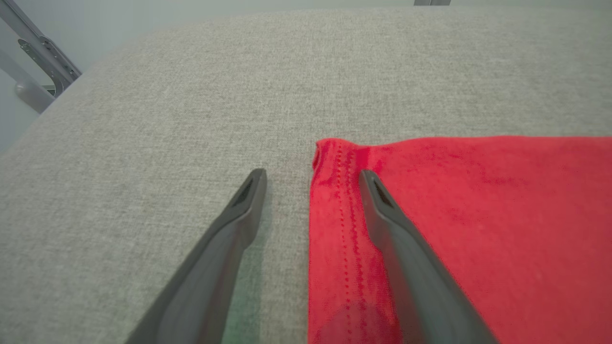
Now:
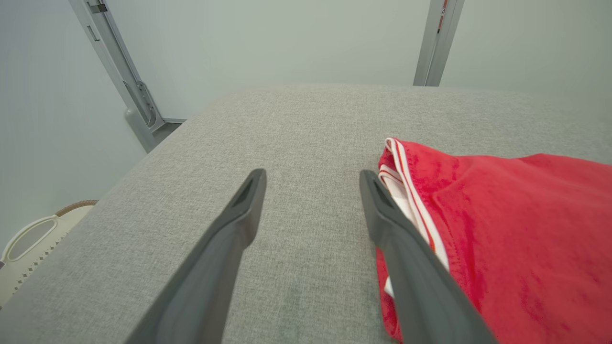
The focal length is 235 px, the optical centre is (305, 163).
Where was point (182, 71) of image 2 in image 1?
[92, 15]
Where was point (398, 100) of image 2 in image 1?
[415, 39]
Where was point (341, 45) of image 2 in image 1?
out of view
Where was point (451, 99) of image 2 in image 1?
[512, 31]
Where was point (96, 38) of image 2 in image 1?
out of view
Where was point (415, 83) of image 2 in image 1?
[417, 2]
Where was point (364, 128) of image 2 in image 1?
[352, 120]
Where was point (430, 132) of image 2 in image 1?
[501, 121]
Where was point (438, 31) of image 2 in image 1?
out of view
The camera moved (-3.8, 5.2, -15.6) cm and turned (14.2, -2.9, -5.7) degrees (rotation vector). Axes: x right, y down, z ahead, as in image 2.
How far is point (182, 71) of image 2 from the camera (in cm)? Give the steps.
Match in image 1: (92, 15)
Lens distortion: too large to triangulate
Depth ~ 81.6 cm
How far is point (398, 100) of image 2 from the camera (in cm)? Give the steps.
Match in image 1: (415, 39)
Lens distortion: small
With the camera's turn undone = (415, 39) rotated by (-14.2, 2.9, 5.7) degrees = (428, 115)
Shift in x = 428 - 398 = 30 px
Pixels from centre = 428 - 305 = 123 px
Depth = (focal length * move right - pixels from centre * move ahead) / shift = (235 * (-3.8) - 123 * (-15.6)) / 30 = (-893 - (-1918.8)) / 30 = 1025.8 / 30 = 34.2 cm
